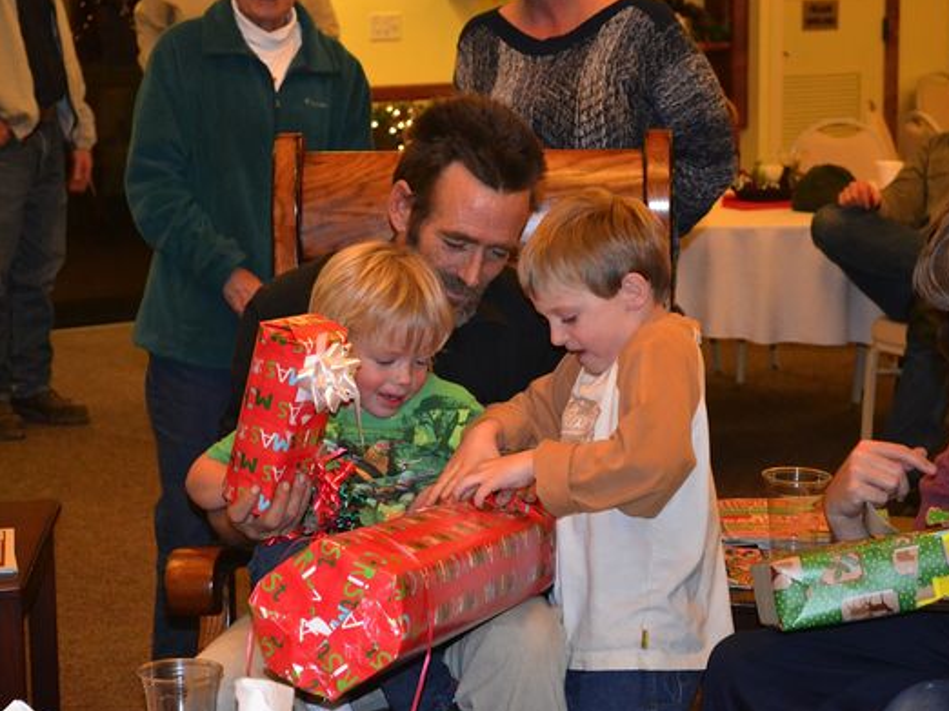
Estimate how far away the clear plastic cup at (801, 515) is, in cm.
266.4
